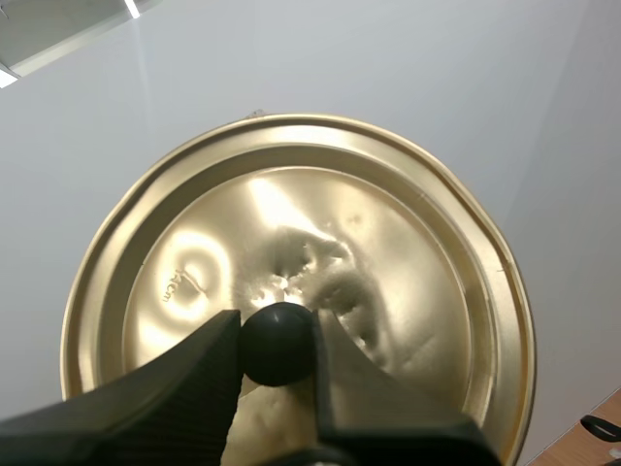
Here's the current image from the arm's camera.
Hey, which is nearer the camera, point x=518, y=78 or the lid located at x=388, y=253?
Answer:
Of point x=518, y=78 and the lid located at x=388, y=253, the lower depth value goes to the lid located at x=388, y=253.
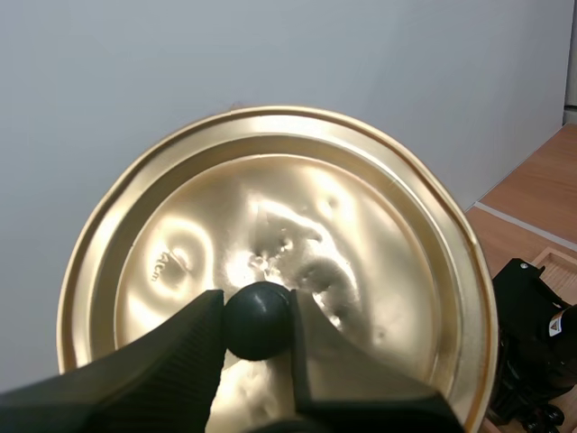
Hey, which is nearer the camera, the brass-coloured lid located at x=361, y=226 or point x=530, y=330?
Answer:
Of the brass-coloured lid located at x=361, y=226 and point x=530, y=330, the lower depth value goes to the brass-coloured lid located at x=361, y=226.
